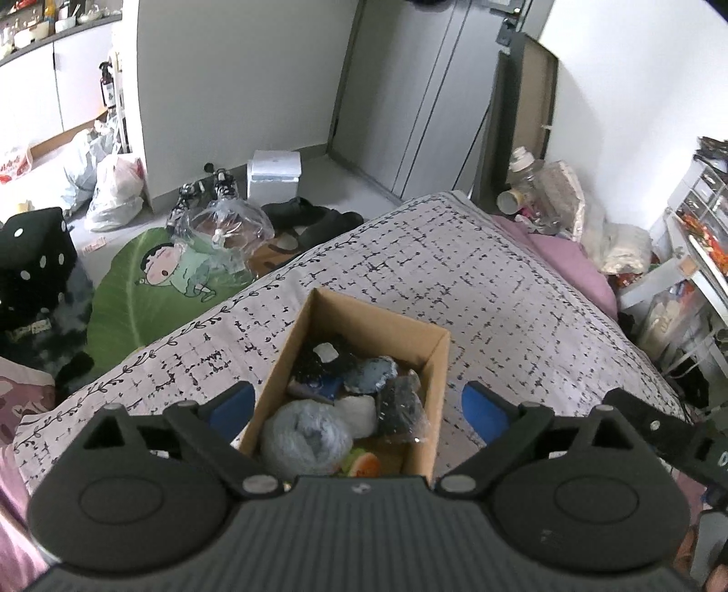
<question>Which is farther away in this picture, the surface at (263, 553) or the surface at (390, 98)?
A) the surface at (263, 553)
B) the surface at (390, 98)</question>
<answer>B) the surface at (390, 98)</answer>
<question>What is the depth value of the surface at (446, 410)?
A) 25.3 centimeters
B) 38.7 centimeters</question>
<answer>B) 38.7 centimeters</answer>
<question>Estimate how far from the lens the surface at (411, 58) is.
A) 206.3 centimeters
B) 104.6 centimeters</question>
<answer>B) 104.6 centimeters</answer>
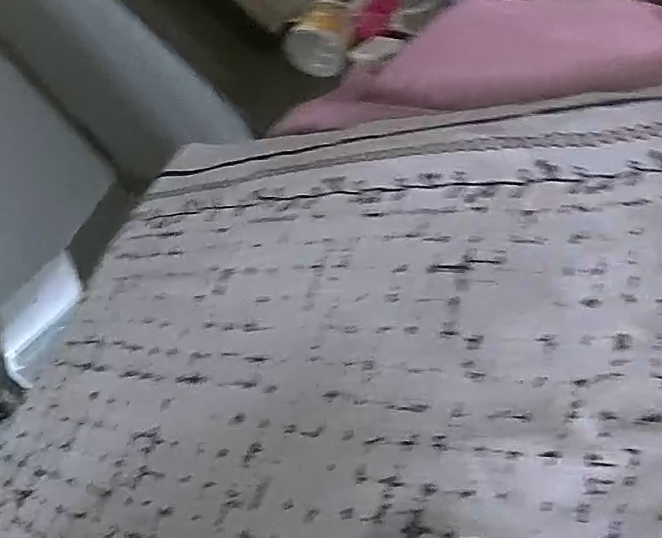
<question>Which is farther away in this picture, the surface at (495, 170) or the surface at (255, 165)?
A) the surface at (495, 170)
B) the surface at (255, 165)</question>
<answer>B) the surface at (255, 165)</answer>
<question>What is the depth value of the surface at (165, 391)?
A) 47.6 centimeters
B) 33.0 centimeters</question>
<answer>A) 47.6 centimeters</answer>
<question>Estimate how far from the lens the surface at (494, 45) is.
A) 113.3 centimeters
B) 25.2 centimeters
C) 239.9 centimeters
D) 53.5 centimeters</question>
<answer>D) 53.5 centimeters</answer>
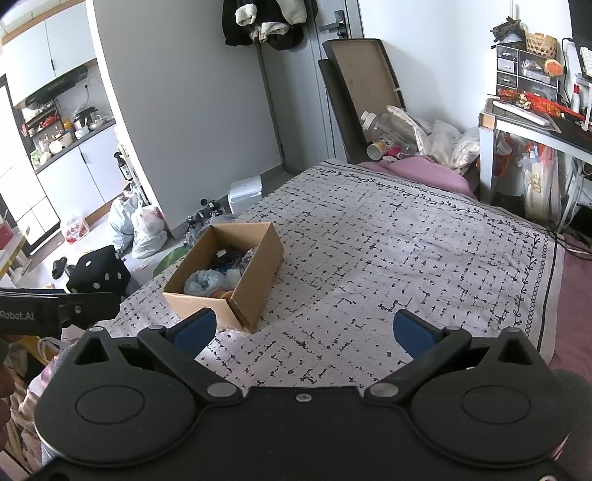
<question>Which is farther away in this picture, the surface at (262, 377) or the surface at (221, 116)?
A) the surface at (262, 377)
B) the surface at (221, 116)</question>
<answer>B) the surface at (221, 116)</answer>
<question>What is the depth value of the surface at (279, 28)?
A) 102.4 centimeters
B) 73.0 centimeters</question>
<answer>A) 102.4 centimeters</answer>
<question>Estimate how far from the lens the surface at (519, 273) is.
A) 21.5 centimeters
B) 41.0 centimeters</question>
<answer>B) 41.0 centimeters</answer>
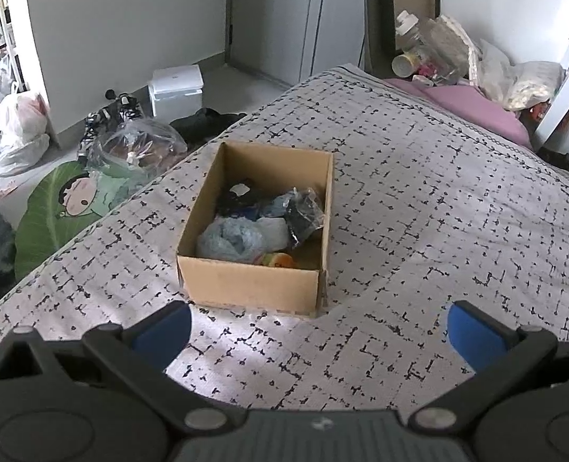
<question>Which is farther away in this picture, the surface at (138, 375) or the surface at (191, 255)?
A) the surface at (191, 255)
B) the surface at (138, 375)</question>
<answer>A) the surface at (191, 255)</answer>
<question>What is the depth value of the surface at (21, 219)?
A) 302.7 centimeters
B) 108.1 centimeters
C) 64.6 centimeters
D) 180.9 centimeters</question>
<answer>B) 108.1 centimeters</answer>
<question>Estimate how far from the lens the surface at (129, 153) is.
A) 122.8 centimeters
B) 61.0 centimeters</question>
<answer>A) 122.8 centimeters</answer>
